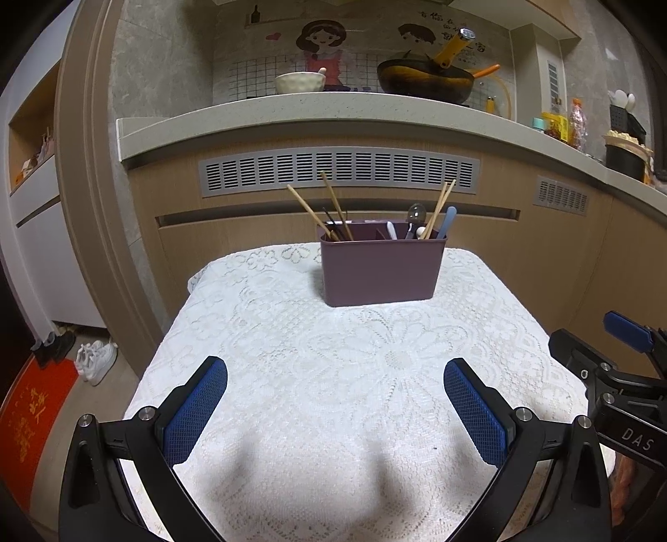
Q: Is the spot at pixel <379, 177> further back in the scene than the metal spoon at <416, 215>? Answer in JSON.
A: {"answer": true}
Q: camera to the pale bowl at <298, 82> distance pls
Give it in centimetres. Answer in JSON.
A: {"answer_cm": 41.1}
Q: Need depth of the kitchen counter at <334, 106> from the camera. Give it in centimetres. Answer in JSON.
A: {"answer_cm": 37.3}
